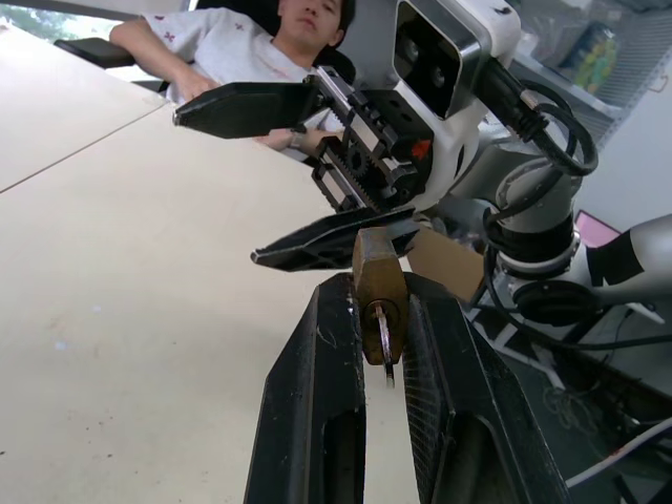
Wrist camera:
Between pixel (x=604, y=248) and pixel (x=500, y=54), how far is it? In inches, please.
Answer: 10.8 inches
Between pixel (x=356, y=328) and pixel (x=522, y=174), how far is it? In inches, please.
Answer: 9.2 inches
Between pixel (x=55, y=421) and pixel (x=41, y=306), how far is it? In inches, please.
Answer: 2.9 inches
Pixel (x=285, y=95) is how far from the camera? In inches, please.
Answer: 7.9 inches
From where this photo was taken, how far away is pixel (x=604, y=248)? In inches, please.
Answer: 14.2 inches
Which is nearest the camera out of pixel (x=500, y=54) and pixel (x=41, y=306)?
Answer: Pixel (x=500, y=54)
